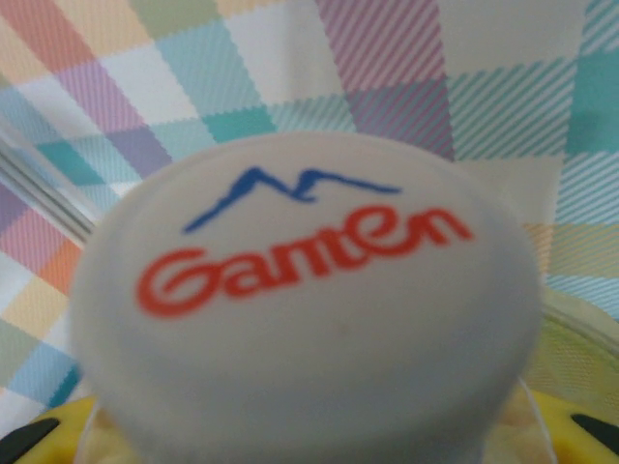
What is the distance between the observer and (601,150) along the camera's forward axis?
0.31 meters

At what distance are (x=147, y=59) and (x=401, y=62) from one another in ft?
0.84

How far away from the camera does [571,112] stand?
292mm

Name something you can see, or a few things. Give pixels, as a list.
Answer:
- white printed cap (305, 301)

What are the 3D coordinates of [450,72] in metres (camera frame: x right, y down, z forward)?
(0.115, -0.127, 0.298)

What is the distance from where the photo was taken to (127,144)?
511 mm

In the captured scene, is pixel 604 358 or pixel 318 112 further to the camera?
pixel 318 112

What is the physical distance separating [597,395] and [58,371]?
83.4 cm

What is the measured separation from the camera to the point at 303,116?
378mm

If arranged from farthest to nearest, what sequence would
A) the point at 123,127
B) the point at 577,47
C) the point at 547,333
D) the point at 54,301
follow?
1. the point at 54,301
2. the point at 123,127
3. the point at 577,47
4. the point at 547,333

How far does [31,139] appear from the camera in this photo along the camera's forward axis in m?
0.58

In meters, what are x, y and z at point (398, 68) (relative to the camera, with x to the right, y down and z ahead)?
(0.077, -0.135, 0.309)

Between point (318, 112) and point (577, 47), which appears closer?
point (577, 47)

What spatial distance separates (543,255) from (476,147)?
166 mm

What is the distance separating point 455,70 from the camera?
0.29 m

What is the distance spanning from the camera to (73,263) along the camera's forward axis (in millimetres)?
745

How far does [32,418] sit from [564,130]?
903 mm

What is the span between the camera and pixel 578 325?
0.20 metres
